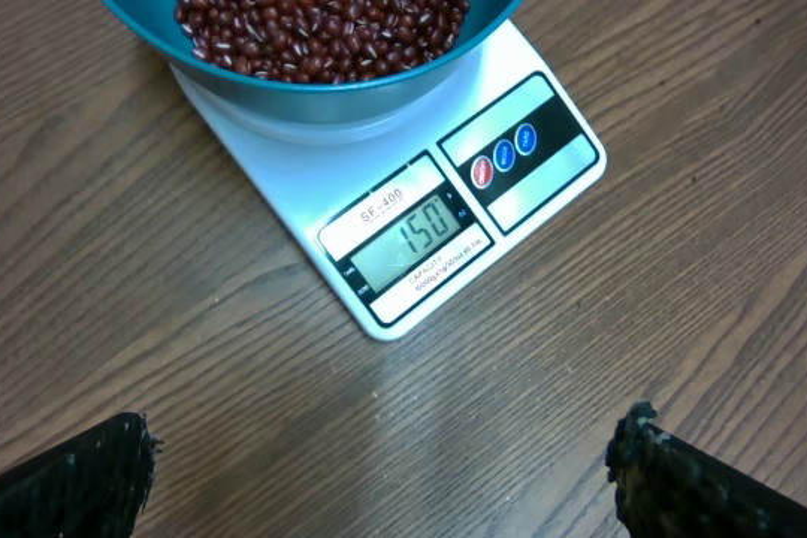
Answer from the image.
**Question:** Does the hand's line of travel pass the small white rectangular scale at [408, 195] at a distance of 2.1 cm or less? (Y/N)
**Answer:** Y

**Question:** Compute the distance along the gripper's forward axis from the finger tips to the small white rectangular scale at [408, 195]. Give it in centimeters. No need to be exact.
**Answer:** 15

